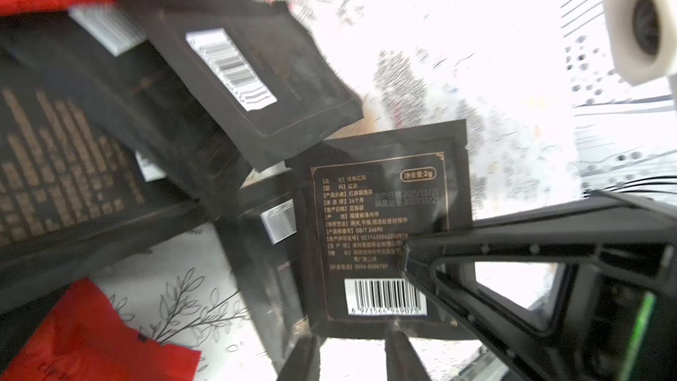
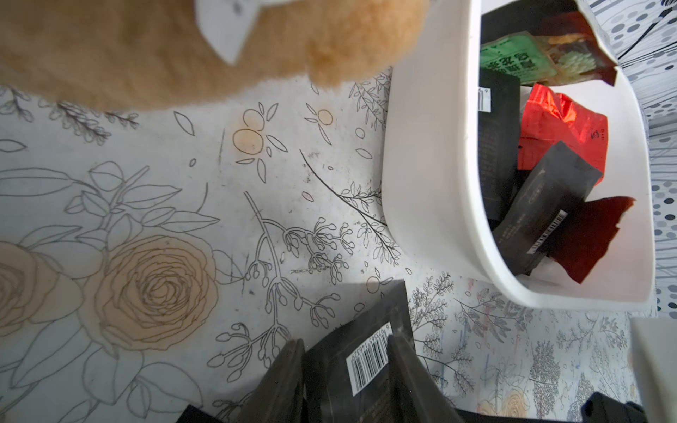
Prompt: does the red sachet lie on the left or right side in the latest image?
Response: Right

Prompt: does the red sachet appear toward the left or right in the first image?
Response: Left

